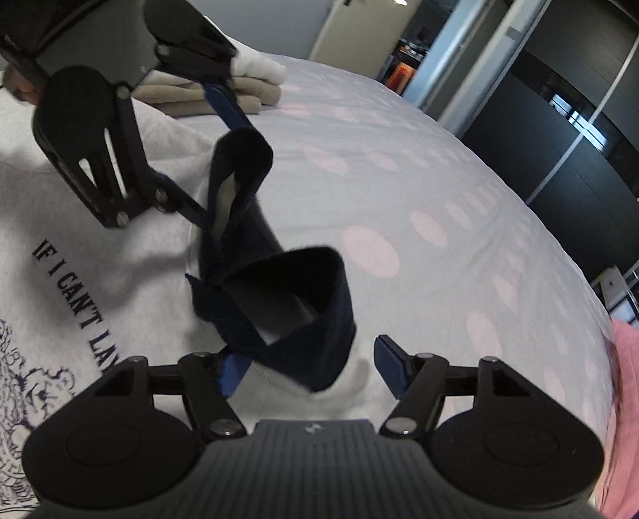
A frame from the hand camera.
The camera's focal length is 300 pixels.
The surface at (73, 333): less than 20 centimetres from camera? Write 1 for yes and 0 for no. 1
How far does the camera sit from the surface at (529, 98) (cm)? Roughly 144.0 centimetres from the viewpoint.
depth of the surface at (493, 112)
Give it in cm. Somewhere near 169.3 centimetres.
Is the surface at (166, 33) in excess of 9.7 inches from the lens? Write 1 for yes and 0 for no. 0
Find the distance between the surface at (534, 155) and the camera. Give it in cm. It's about 153.5 centimetres away.
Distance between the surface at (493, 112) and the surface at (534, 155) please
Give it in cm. I get 44.4 centimetres.
